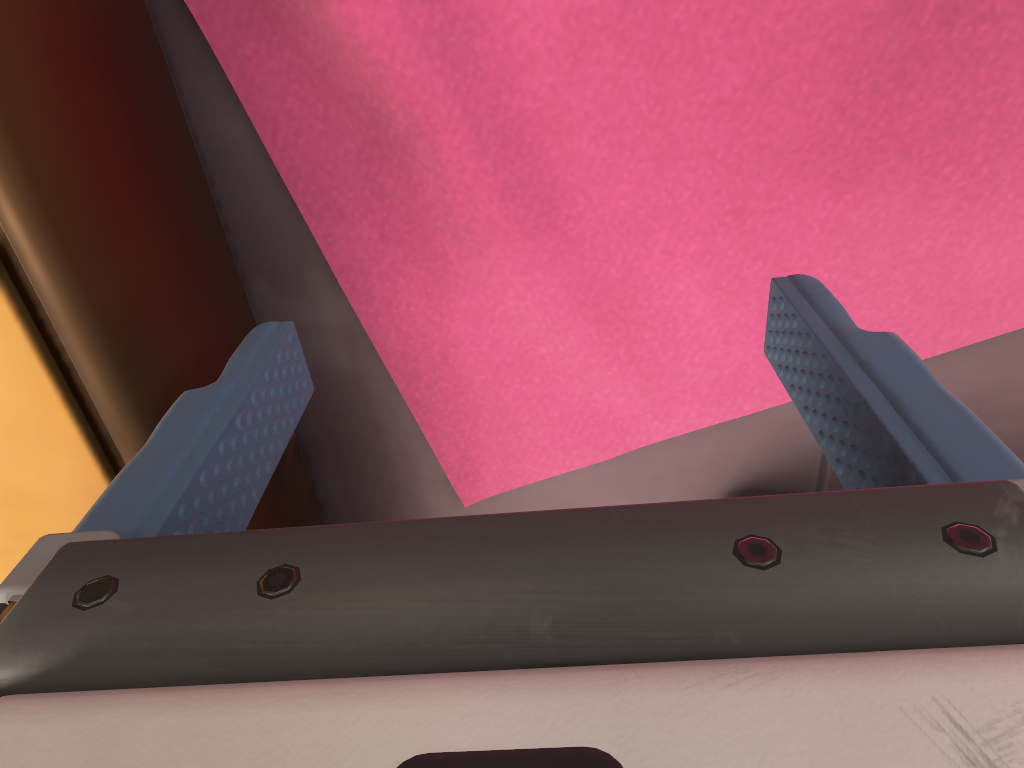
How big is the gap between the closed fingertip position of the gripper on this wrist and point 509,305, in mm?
43

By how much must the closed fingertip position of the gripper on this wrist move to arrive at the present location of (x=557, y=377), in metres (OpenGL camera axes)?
(0.010, -0.009, -0.056)

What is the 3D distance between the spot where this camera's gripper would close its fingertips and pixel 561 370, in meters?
0.06

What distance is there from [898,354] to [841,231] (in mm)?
84

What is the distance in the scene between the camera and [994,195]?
18.5 cm

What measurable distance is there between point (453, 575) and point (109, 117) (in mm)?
133

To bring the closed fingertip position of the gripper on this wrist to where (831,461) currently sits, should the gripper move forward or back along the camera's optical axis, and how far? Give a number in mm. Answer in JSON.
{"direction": "back", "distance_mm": 36}

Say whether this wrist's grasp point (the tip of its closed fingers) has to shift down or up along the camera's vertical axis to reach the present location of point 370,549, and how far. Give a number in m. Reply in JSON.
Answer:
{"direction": "down", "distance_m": 0.030}

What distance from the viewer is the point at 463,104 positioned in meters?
0.17

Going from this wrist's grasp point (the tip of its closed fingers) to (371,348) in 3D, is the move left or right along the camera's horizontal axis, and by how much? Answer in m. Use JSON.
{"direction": "left", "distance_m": 0.049}

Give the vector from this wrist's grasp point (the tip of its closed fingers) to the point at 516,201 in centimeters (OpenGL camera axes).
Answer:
(-0.3, 3.8, -2.1)

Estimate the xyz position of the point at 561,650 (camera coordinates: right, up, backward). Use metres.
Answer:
(0.005, -0.024, -0.062)

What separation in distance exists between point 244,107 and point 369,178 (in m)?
0.04

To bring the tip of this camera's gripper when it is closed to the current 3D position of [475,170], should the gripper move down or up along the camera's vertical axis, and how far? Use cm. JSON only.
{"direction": "up", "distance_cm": 4.4}

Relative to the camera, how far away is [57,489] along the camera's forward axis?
22.6cm

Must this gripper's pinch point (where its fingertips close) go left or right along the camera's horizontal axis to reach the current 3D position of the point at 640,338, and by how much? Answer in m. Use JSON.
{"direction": "right", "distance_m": 0.036}

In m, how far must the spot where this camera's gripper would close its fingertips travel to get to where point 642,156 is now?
0.06

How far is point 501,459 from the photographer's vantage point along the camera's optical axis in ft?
0.78

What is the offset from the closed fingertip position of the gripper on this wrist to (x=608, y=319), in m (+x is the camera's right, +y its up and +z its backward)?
(0.025, 0.008, -0.043)

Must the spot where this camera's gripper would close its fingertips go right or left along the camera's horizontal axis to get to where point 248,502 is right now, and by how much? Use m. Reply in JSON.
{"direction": "left", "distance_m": 0.055}
